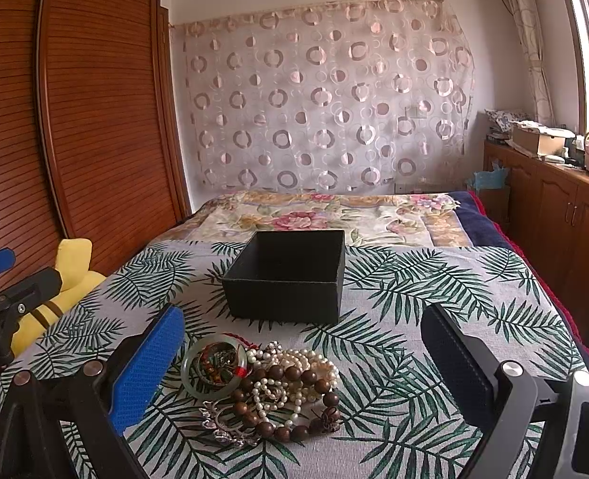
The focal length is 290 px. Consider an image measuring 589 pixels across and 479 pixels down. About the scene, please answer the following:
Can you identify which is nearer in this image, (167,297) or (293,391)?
(293,391)

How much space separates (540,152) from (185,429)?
1.891 metres

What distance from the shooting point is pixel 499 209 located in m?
1.555

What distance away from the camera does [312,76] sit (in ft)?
6.238

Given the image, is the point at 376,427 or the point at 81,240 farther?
the point at 81,240

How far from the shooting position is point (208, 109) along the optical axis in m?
2.133

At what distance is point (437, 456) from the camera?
0.503ft

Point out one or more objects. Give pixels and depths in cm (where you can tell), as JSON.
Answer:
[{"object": "pale green jade bangle", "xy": [213, 364]}, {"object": "brown wooden bead bracelet", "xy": [290, 404]}, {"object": "floral blanket", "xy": [328, 216], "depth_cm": 133.9}]

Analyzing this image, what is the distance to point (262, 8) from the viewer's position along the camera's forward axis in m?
1.718

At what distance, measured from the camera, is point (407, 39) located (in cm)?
162.8

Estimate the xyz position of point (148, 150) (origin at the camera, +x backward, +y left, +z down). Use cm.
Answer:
(-121.4, 69.5, -41.4)

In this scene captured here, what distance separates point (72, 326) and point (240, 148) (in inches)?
82.64

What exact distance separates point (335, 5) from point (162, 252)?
2121mm

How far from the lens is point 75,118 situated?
2.461ft

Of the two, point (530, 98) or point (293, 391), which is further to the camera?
point (530, 98)

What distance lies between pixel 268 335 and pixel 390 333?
130 millimetres

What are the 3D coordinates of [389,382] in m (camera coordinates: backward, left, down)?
(-0.230, -0.083, 0.129)

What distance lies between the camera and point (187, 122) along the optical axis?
220.2 cm
